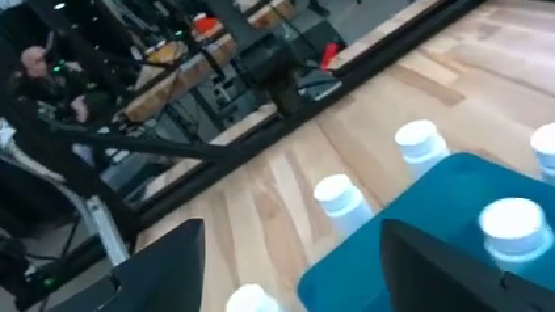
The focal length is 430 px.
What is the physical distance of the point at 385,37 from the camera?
30.80 inches

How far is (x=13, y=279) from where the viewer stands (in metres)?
0.756

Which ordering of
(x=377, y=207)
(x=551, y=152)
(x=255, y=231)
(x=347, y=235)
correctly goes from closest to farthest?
1. (x=551, y=152)
2. (x=347, y=235)
3. (x=377, y=207)
4. (x=255, y=231)

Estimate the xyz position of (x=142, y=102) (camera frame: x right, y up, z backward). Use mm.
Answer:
(-547, 214, -1712)

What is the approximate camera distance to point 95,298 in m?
0.064

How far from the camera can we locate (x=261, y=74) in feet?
2.213

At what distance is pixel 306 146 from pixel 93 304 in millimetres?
616

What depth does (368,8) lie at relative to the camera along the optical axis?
3.491 m

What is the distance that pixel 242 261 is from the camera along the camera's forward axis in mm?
533

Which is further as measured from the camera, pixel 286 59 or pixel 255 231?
pixel 286 59

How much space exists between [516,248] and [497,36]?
43.3 cm

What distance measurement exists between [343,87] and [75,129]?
44.3 cm

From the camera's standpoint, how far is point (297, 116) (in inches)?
28.64

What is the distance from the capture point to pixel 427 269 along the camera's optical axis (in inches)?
3.30

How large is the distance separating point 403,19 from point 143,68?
156.1 centimetres

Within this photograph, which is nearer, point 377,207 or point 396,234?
point 396,234

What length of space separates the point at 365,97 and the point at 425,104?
0.409 ft

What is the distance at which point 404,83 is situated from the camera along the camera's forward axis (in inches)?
25.79

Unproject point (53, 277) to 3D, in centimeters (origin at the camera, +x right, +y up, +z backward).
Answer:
(-42.3, -22.9, -77.8)

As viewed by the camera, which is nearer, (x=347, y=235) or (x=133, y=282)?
(x=133, y=282)

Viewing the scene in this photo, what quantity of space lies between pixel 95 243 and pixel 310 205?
46.6 cm

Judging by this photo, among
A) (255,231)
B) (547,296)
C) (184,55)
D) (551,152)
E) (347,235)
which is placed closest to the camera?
(547,296)

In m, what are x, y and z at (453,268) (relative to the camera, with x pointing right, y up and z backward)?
(0.032, -0.021, -0.079)
